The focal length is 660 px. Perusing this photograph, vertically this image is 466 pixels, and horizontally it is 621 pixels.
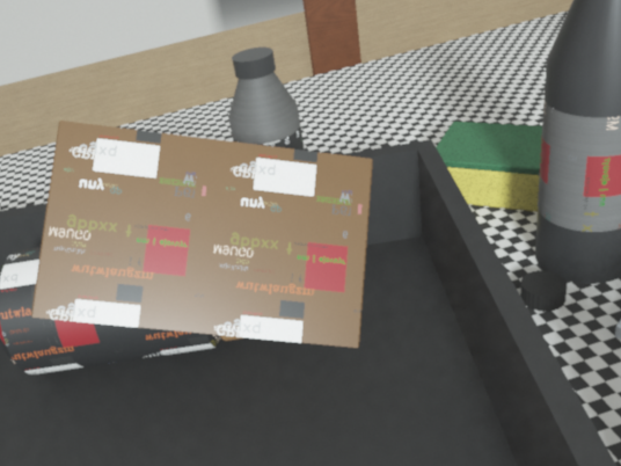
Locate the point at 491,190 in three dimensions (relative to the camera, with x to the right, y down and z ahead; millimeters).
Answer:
(138, -32, 516)

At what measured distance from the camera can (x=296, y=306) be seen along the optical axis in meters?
0.325

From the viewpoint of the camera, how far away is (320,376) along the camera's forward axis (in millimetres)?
392

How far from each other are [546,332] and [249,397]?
0.181 metres

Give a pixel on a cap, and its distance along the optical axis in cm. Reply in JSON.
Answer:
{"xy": [543, 290], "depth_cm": 41.7}

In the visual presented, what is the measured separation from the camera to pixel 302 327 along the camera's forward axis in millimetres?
325

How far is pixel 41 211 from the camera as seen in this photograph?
0.462m

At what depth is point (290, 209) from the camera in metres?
0.332

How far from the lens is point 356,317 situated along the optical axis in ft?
1.083

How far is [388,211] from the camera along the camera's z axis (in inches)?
19.13

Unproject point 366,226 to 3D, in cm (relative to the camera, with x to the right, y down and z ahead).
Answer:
(2.8, -0.3, 33.7)

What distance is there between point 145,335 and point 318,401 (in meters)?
0.108

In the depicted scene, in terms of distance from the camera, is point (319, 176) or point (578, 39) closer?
point (319, 176)

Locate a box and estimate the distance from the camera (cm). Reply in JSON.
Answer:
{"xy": [204, 237], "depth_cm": 32.2}

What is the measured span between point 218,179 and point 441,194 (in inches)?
5.85

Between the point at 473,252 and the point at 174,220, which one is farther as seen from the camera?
the point at 473,252

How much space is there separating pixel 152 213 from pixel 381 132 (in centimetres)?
38.9

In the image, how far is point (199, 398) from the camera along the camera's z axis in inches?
15.30
